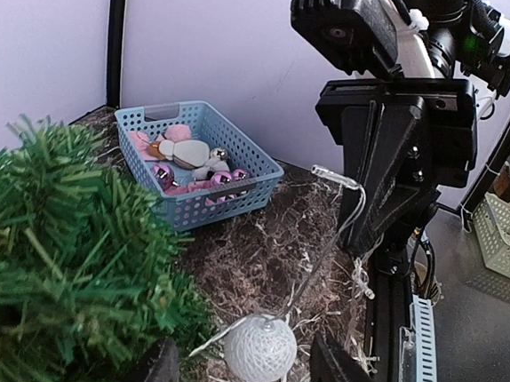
Q: From the viewpoint of someone standing in front of the camera but facing away from the lens, on which side, right or left, does the foliage sit relative to the white glittery ball ornament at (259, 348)?
A: left
Q: If the foliage were in the middle of the frame, which direction, left or right, would the camera turn to put the white glittery ball ornament there instead?
A: right
Q: If a lamp at the camera lit two equally pale objects, which would get less light, the white glittery ball ornament or the foliage?
A: the white glittery ball ornament
